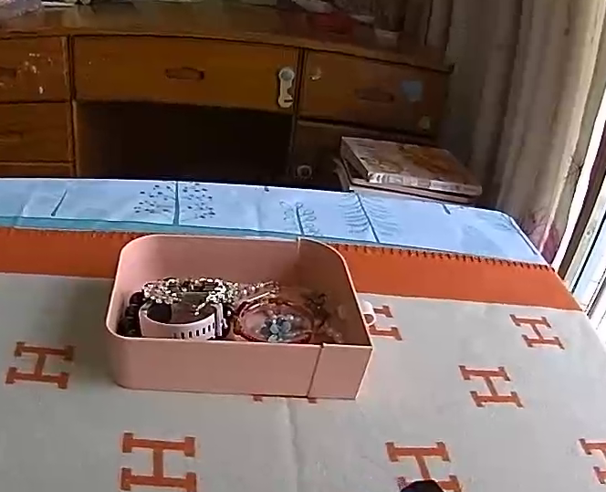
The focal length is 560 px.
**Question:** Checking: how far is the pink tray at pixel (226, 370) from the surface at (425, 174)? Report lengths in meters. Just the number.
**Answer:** 0.767

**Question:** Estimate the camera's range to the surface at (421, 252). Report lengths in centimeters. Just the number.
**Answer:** 58.4

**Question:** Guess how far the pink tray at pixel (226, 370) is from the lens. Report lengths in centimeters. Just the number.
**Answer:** 36.0

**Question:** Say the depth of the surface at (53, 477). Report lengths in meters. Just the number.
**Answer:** 0.286

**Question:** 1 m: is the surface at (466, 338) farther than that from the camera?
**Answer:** No.

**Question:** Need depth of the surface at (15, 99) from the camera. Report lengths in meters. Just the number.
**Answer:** 1.132

